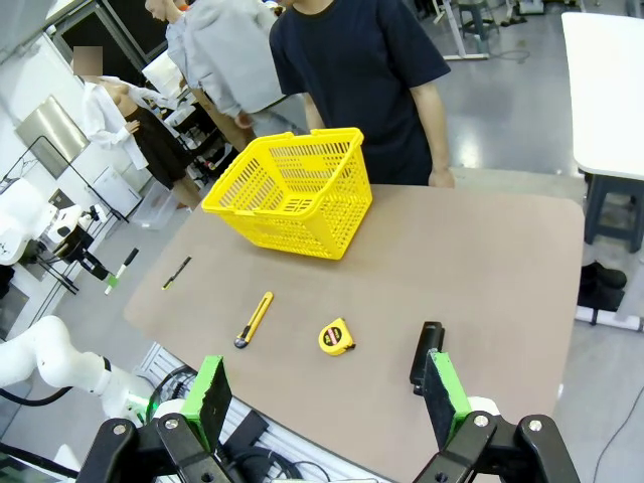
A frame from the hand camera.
position of the tape measure wrt camera, x right, y up, z forward, units cm?
(2.7, -16.5, 64.8)
